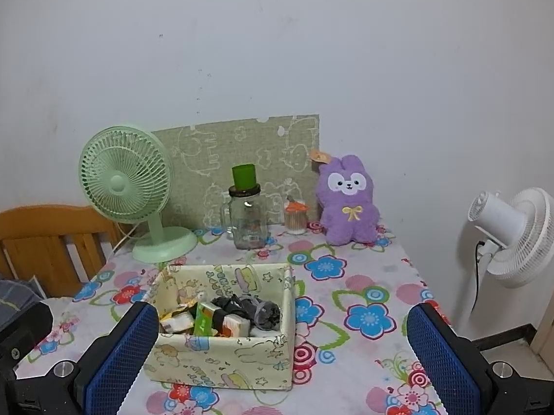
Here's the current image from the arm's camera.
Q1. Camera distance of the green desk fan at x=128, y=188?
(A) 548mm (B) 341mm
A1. (A)

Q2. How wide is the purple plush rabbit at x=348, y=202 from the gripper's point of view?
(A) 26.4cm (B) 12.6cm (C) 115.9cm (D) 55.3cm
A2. (B)

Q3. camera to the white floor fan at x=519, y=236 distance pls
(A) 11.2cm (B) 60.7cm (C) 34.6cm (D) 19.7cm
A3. (B)

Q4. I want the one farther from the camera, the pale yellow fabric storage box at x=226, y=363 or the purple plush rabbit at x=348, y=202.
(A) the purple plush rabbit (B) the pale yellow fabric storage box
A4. (A)

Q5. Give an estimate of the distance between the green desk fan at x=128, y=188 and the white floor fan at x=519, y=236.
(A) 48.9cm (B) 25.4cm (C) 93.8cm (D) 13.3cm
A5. (C)

